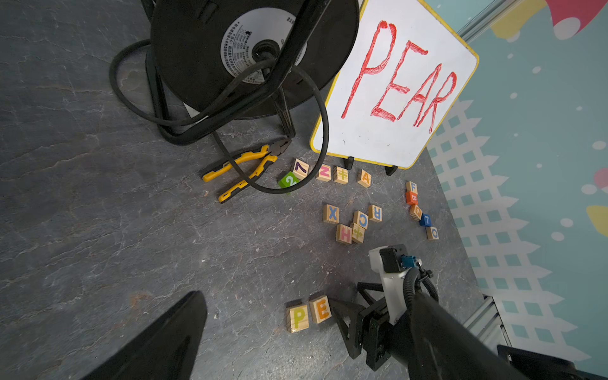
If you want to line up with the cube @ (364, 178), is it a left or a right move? right
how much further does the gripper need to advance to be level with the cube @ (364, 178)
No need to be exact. 387 millimetres
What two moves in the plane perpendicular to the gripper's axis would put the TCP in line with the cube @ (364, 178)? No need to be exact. right 136 millimetres and down 123 millimetres
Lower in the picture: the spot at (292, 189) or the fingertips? the fingertips
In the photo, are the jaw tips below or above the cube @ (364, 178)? below
